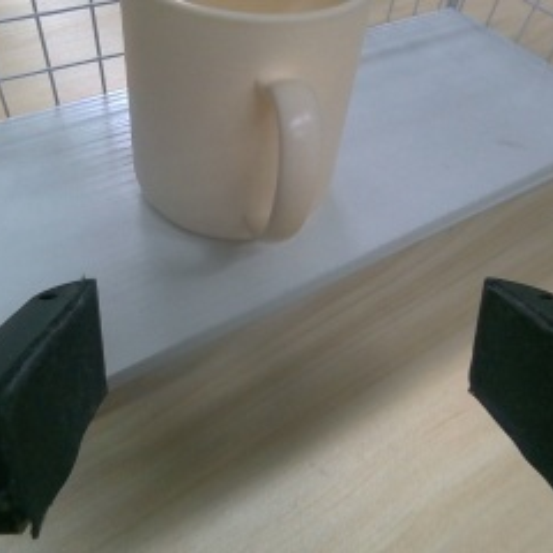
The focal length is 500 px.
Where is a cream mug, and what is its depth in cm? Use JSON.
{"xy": [238, 63], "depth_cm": 13.9}
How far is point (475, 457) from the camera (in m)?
0.171
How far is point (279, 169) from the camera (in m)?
0.139
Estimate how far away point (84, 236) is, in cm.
20.0
